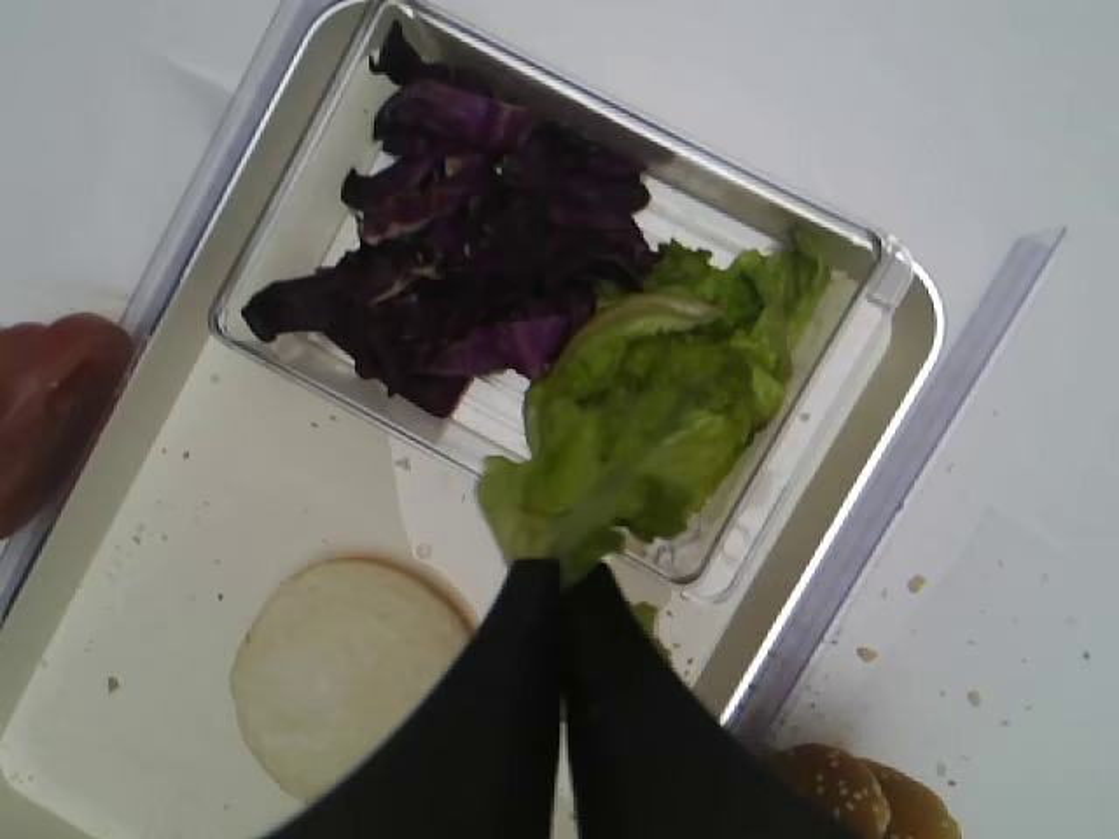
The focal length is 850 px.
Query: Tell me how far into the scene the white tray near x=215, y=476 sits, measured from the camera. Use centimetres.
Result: 34.4 cm
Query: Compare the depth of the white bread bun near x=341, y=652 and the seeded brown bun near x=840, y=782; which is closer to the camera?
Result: the seeded brown bun
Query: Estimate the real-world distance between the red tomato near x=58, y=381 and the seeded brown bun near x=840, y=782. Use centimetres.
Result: 28.9 cm
